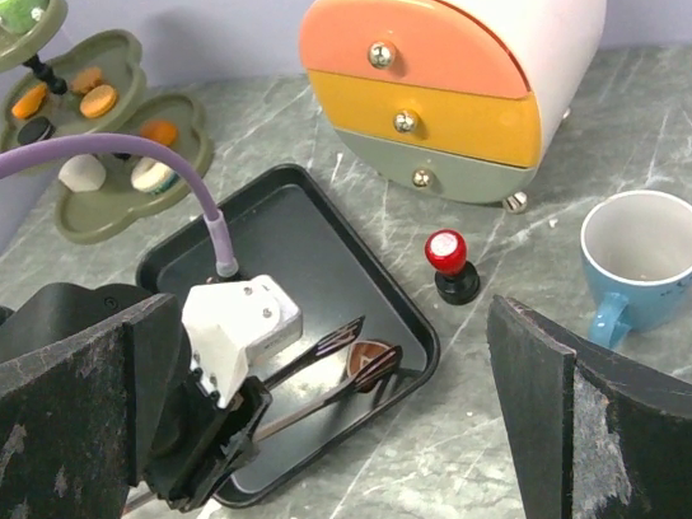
Depth to point [421, 274], please. A rough figure will do. 22 inches
Given point [476, 295] and point [498, 512], return the one closer to the camera. point [498, 512]
Need depth of point [205, 144] from the camera. A rough figure will do. 30 inches
